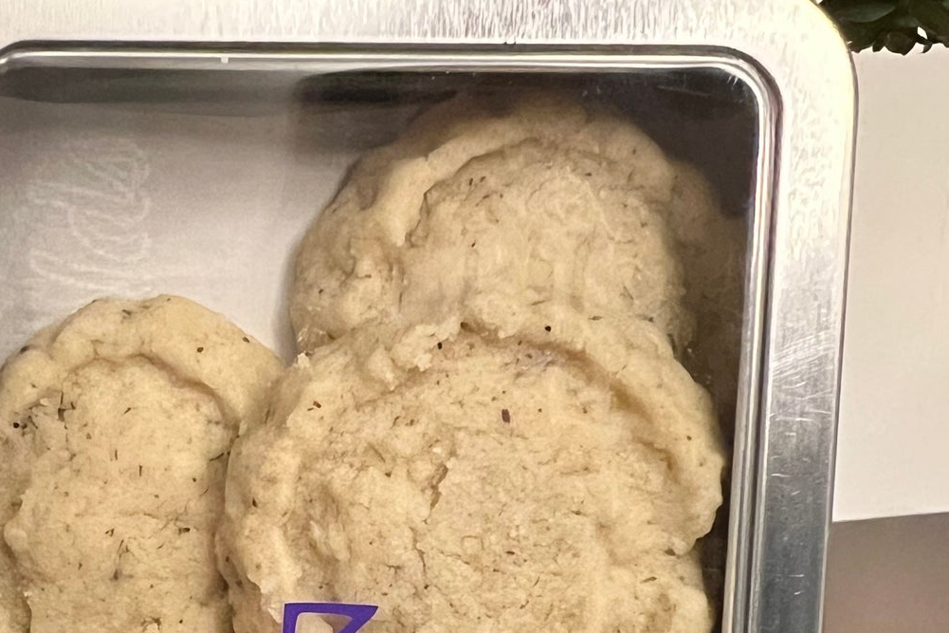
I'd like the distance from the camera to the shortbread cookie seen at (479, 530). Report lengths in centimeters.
25.1 cm.
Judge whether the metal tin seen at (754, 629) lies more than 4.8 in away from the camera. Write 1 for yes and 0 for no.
1
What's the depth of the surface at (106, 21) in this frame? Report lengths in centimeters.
24.3 cm.
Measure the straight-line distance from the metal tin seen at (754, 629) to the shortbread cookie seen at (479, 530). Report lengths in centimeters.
3.9 cm.
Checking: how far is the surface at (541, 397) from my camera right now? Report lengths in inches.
9.9 in.
